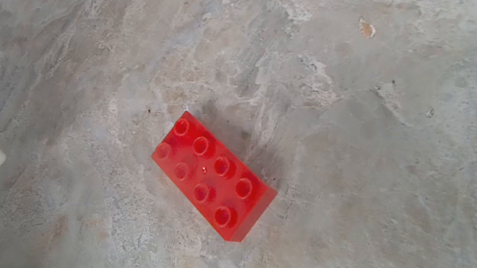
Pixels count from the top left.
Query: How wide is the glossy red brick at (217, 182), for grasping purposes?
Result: Maybe 3 cm.
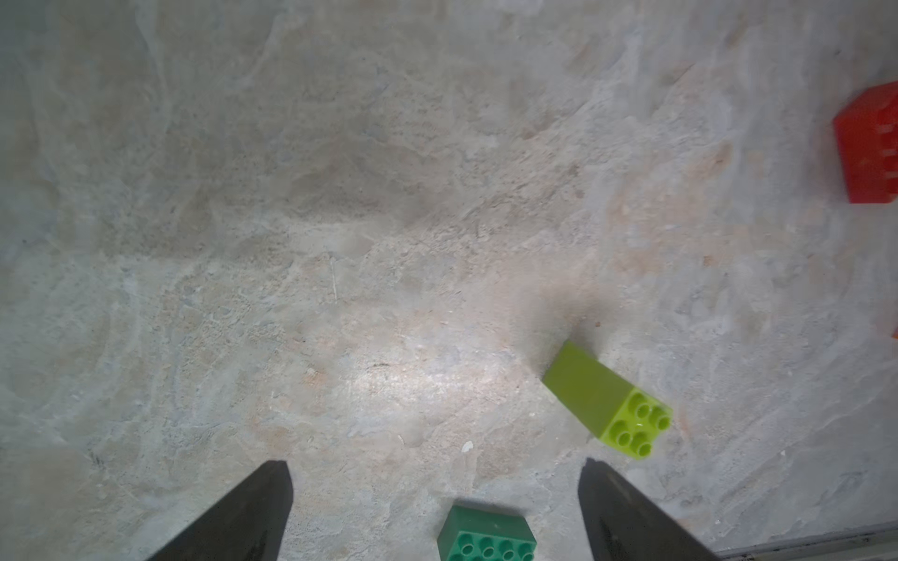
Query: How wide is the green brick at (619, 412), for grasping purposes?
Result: Maybe 3 cm.
